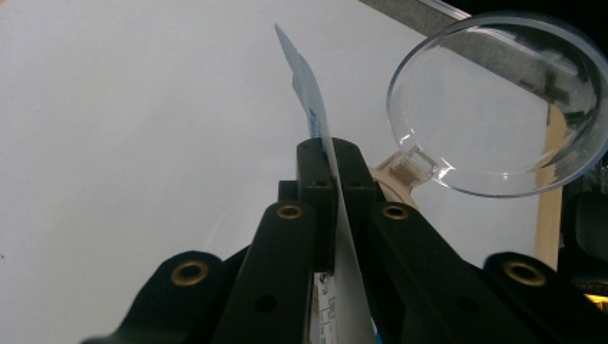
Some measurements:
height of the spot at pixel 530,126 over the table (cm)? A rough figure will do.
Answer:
around 0 cm
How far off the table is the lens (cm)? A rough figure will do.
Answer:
around 24 cm
